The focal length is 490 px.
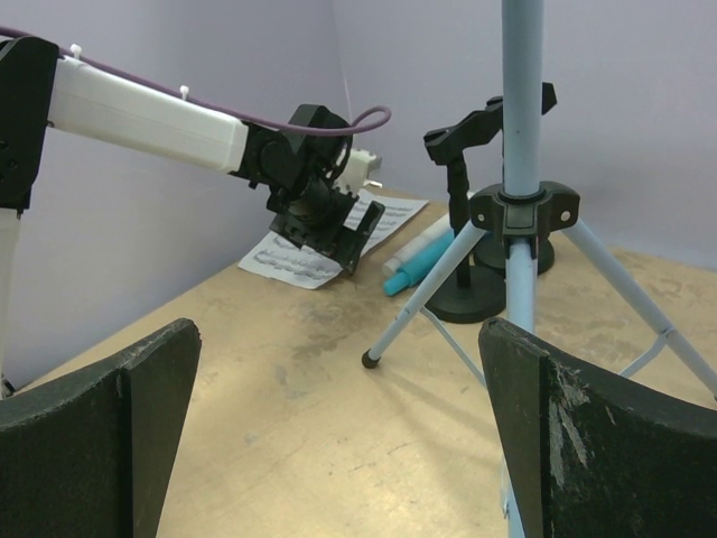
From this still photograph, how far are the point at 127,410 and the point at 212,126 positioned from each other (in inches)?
15.79

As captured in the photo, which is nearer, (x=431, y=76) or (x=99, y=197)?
(x=99, y=197)

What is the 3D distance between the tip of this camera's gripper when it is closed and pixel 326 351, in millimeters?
467

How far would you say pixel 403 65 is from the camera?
837 mm

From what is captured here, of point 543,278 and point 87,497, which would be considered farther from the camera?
point 543,278

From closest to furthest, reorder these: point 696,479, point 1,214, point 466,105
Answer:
1. point 696,479
2. point 1,214
3. point 466,105

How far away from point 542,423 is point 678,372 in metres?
0.479

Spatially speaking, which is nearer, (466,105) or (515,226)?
(515,226)

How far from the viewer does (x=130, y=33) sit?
66.9cm

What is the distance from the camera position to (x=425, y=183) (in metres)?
0.926

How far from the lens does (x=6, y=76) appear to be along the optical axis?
334 millimetres

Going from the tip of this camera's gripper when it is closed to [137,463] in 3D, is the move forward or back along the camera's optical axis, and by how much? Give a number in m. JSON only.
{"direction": "back", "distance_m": 0.046}

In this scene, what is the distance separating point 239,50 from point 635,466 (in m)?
0.845

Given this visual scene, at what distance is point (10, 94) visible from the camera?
33.8cm

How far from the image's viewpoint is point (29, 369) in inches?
27.22

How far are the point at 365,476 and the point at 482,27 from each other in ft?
2.045

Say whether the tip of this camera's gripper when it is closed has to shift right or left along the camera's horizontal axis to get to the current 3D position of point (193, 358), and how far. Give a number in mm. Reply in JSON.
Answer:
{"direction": "left", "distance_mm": 43}

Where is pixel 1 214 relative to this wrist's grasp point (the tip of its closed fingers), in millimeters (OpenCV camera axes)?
(-262, -59, 206)

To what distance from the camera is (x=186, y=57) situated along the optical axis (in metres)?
0.732

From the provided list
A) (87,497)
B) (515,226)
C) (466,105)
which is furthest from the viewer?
(466,105)

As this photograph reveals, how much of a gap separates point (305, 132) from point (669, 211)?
0.476m

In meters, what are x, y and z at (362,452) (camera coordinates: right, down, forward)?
(0.003, 0.180, 0.475)

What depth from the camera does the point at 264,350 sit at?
2.067 ft

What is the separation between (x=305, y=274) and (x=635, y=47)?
52.2 centimetres

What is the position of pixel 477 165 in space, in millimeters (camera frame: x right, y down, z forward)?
(197, -172, 817)

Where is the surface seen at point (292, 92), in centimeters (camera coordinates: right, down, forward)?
(-11.9, -31.9, 88.1)

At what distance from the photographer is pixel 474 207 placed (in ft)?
1.028
